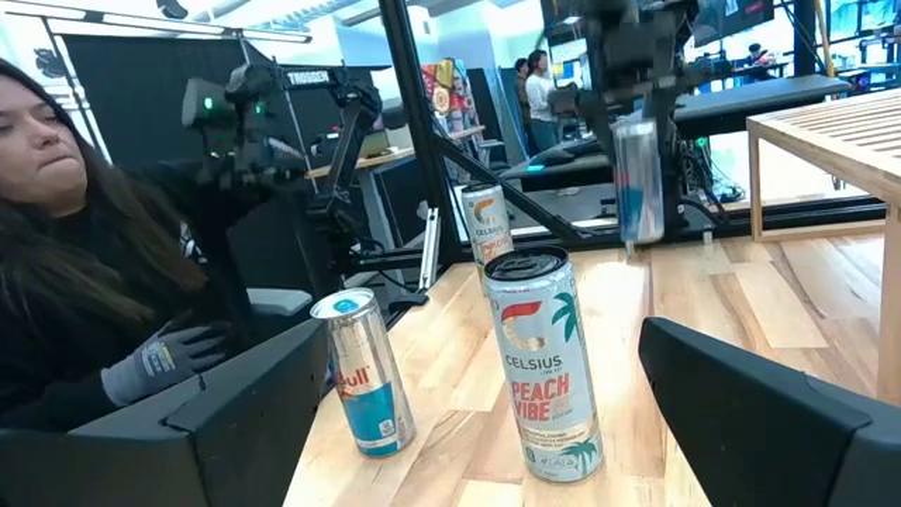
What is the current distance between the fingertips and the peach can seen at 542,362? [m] ~0.187 meters
